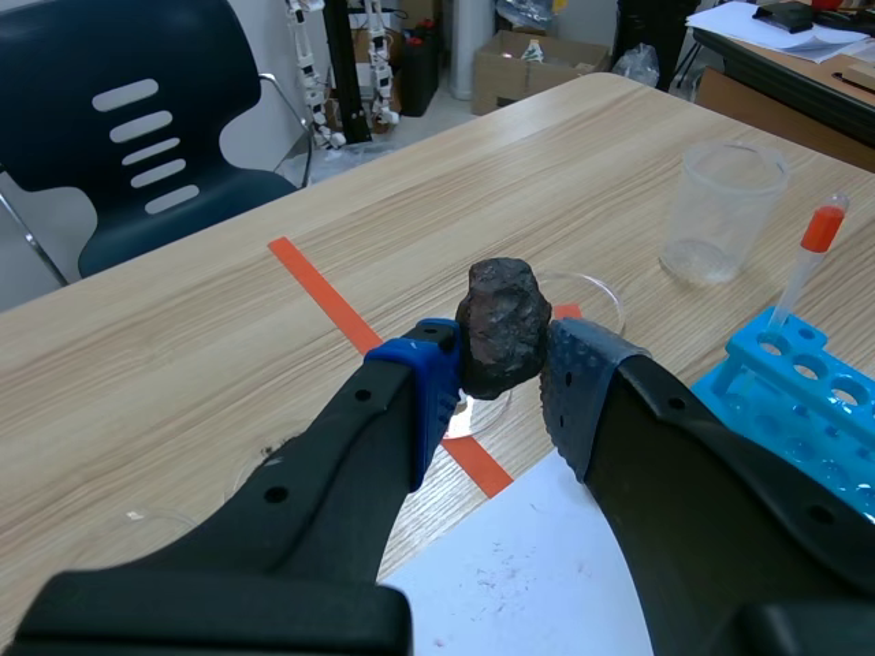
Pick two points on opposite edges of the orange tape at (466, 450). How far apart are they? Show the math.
True size ≈ 4.6 cm
Edges: (454, 439), (502, 490)
Apparent size = sqrt((502 - 454)^2 + (490 - 439)^2) = 70 px
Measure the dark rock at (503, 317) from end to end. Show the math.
True size ≈ 3.5 cm
Edges: (503, 258), (503, 391)
Apparent size = 391 - 258 = 133 px
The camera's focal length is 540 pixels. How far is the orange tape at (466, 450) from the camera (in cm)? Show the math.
Distance = focal length * true size / apparent size = 540 * 4.6 / 70 = 35.5 cm
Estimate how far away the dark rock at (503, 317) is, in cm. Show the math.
Distance = focal length * true size / apparent size = 540 * 3.5 / 133 = 14.2 cm
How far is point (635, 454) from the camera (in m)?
0.106
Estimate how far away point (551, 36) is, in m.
2.181
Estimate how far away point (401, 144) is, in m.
2.091
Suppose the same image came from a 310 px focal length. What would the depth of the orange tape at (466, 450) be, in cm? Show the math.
Distance = focal length * true size / apparent size = 310 * 4.6 / 70 = 20.4 cm
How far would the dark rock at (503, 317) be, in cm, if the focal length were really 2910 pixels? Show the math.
Distance = focal length * true size / apparent size = 2910 * 3.5 / 133 = 76.6 cm
